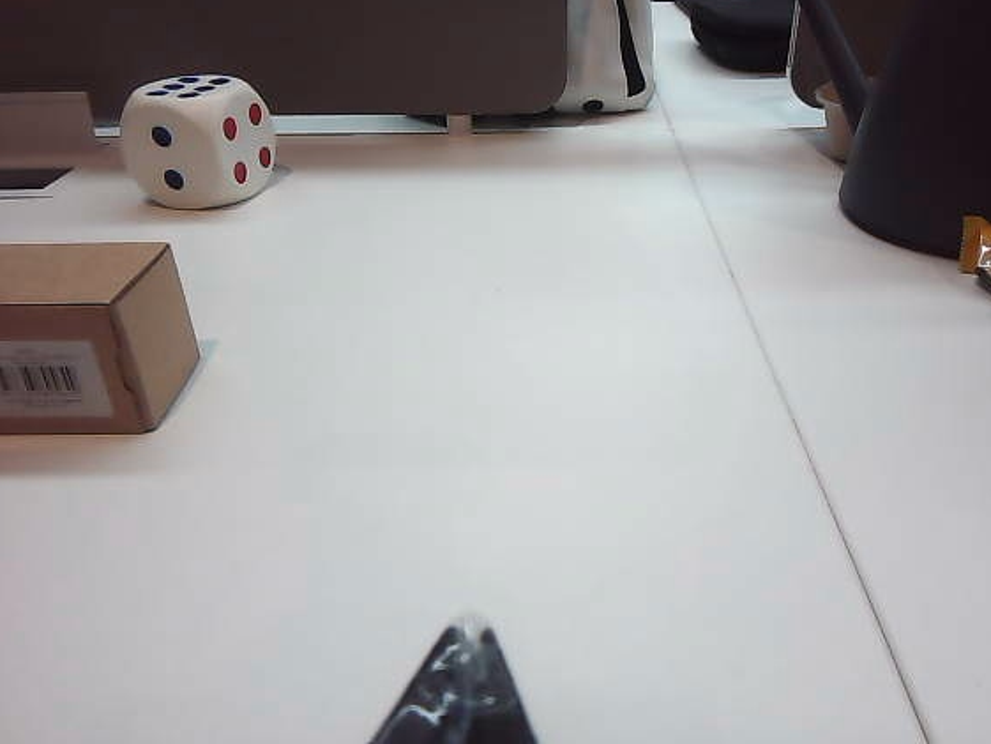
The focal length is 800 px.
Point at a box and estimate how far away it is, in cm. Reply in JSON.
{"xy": [80, 327], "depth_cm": 34.1}
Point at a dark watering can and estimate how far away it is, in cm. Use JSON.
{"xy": [970, 126], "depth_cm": 48.0}
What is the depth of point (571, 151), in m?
0.706
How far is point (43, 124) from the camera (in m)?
0.704
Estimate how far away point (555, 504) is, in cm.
32.3
